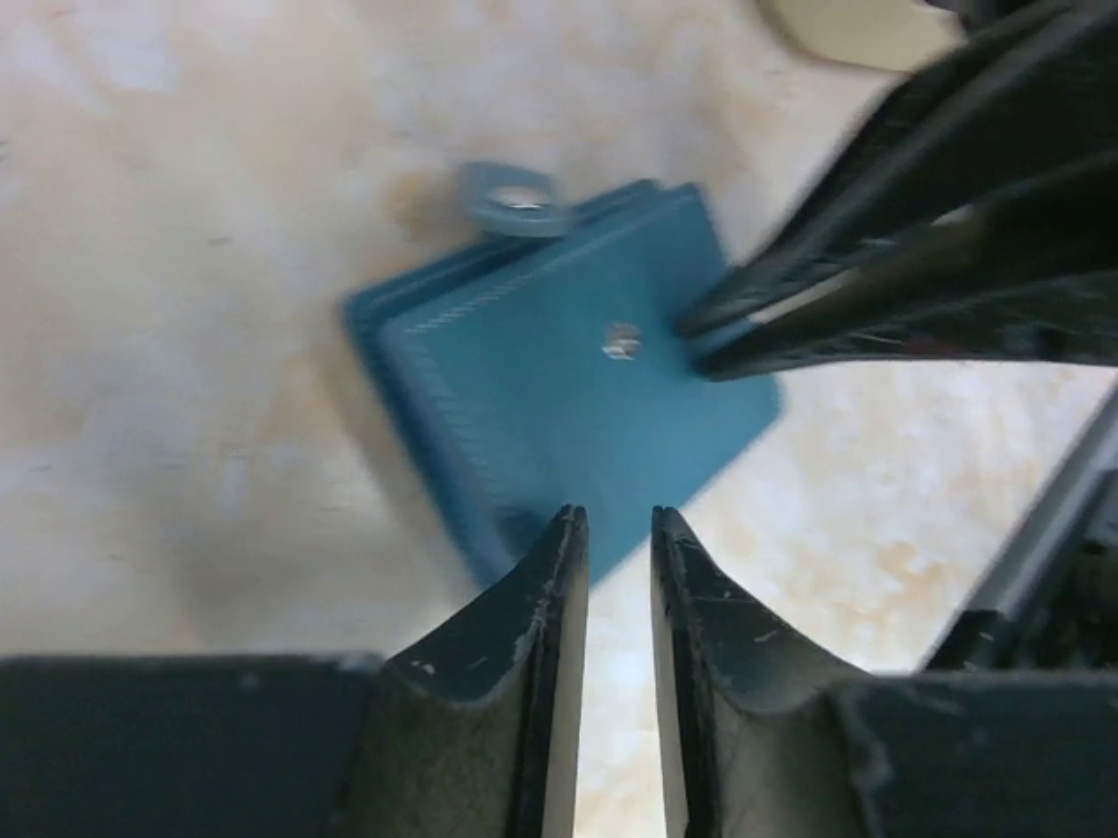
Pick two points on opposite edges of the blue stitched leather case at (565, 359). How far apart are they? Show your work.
Real span ≈ 7.4 cm
Endpoints: (515, 239), (641, 540)
Span in pixels = √((641 − 515)² + (540 − 239)²) = 326 px
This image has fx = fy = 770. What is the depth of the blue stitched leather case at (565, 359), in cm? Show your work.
Distance from the camera = focal length × real span / span in pixels = 770 × 7.4 / 326 = 17.5 cm
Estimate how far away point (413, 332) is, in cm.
14.5
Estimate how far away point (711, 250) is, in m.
0.199
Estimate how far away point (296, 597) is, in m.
0.142
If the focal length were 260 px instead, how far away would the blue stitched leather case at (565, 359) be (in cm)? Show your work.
Distance from the camera = focal length × real span / span in pixels = 260 × 7.4 / 326 = 5.9 cm
